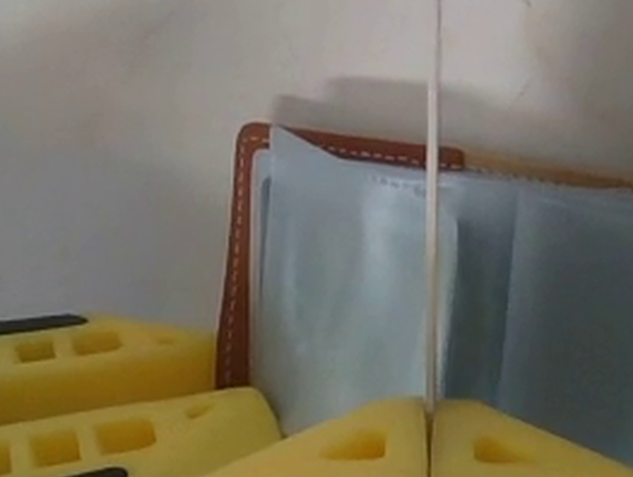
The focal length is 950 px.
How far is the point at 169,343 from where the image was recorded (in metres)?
0.207

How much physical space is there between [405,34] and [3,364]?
0.336 feet

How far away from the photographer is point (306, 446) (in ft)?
0.274

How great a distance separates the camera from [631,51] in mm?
138

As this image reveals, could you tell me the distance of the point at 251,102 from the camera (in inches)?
8.46

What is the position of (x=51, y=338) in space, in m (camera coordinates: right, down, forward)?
(-0.054, 0.020, 0.209)

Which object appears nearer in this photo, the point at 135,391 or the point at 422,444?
the point at 422,444

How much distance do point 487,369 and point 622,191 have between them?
0.036m

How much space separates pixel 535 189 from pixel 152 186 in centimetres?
13.3

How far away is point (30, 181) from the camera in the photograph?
0.309 meters

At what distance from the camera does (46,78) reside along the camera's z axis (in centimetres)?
29.9

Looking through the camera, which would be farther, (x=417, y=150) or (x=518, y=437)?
(x=417, y=150)

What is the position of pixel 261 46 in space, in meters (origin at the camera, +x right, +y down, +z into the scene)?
(-0.012, -0.043, 0.212)

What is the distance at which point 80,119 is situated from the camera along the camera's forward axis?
281 millimetres

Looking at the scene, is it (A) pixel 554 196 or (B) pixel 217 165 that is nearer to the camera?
(A) pixel 554 196

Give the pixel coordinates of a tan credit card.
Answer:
(432,232)

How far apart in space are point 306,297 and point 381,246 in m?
0.025

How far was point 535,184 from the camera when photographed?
0.141m
